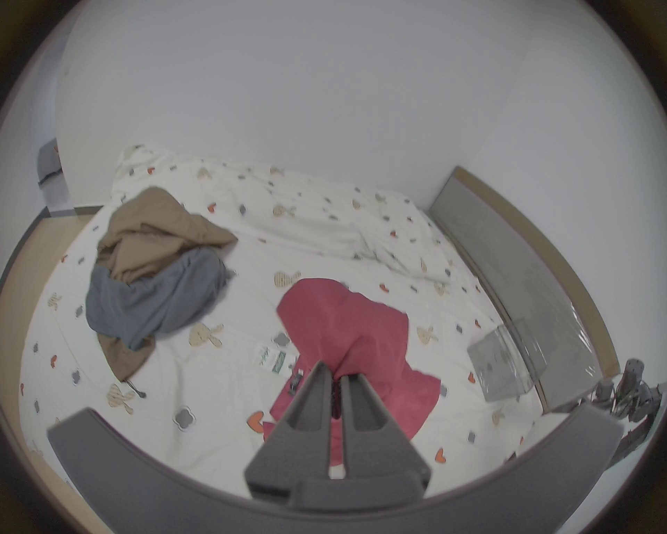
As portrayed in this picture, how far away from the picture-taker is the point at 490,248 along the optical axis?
818 mm

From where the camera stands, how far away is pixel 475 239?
918mm

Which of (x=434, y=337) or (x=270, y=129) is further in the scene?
(x=270, y=129)

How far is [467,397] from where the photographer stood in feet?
1.284

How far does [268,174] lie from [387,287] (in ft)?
2.450

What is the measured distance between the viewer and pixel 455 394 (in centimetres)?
39.2

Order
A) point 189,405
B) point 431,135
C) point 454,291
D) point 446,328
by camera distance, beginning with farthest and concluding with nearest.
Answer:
point 431,135 → point 454,291 → point 446,328 → point 189,405

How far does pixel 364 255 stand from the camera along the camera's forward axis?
66.3 centimetres

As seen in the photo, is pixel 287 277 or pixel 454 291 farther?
pixel 454 291

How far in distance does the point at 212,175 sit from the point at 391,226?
834 mm

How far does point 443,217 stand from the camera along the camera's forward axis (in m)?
1.167

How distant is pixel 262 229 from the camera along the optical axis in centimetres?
59.7

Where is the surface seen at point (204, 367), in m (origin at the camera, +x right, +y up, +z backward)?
(-0.267, -0.206, -0.295)

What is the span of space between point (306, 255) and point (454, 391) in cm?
62.9

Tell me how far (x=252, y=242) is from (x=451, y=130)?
1283mm

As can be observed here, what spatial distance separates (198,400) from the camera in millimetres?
248

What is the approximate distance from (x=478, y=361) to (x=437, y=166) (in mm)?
1155

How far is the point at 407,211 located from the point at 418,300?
1.841ft

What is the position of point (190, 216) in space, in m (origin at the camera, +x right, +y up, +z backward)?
(-0.357, 0.128, -0.369)

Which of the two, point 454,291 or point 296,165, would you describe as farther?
point 296,165

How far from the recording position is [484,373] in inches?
16.58

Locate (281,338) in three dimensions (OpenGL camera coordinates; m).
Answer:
(-0.120, -0.163, -0.395)

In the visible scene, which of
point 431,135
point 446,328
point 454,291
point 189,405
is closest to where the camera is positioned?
point 189,405
